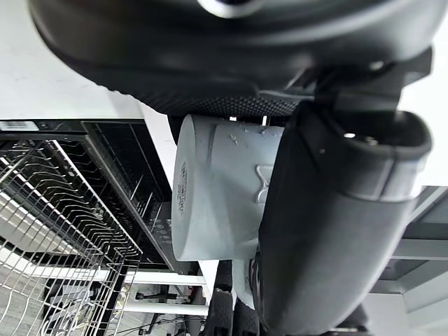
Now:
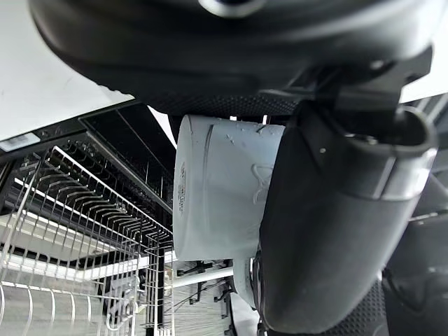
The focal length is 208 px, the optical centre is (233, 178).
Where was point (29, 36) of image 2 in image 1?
hidden
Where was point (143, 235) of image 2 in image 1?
[111, 247]
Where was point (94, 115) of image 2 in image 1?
[97, 122]
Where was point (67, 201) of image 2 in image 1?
[45, 193]
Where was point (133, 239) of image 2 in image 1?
[99, 249]
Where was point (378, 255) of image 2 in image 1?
on the gripper
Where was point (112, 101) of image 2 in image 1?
[118, 114]
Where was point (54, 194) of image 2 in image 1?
[36, 182]
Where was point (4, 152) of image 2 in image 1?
[1, 130]
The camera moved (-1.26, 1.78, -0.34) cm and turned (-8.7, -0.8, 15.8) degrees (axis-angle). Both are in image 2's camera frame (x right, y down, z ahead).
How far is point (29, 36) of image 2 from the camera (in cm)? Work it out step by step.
Match in image 1: hidden, so can't triangulate
Depth by eye ~ 18.1 cm
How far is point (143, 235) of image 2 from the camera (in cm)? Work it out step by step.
Match in image 1: (111, 247)
Lens distortion: small
Corrected for the turn = (111, 247) rotated by (8.7, 0.8, -15.8) degrees = (138, 241)
Shift in y = 241 - 235 = 6 px, too small to triangulate
Depth by eye ~ 62.3 cm
